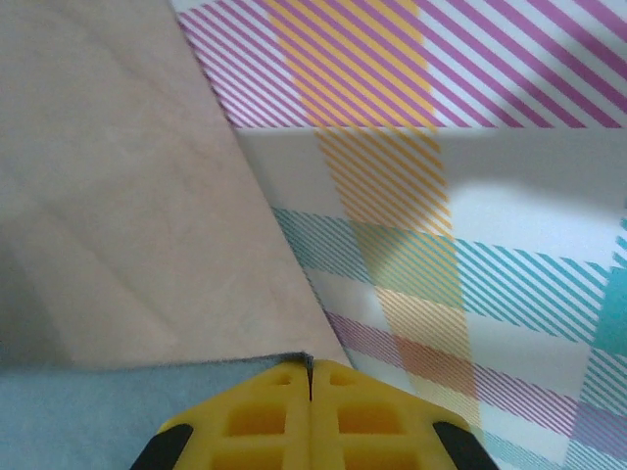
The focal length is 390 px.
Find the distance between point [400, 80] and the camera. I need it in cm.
About 20.3 cm.
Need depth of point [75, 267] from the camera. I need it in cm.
Close to 23.5 cm.
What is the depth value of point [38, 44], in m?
0.201 m from the camera.
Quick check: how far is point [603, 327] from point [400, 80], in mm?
I get 206 mm.
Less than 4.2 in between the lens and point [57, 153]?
no
